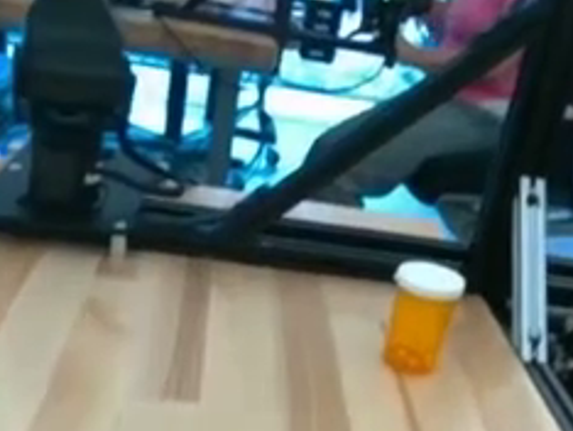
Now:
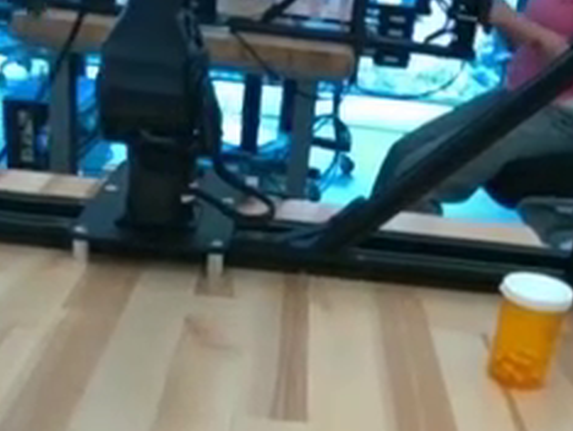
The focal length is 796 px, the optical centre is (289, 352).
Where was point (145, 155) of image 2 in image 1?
[52, 134]
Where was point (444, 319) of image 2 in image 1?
[343, 306]
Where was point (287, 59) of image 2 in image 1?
[211, 48]
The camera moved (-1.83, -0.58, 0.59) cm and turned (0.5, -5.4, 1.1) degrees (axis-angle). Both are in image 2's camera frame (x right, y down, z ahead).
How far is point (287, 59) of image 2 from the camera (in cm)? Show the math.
In image 1: (211, 48)
Lens distortion: small
Without the rotation = (211, 48) rotated by (-0.5, 5.4, -1.1) degrees = (281, 58)
Shift in x = 281 − 287 = -6 px, too small to triangulate
Depth by eye ≈ 176.4 cm
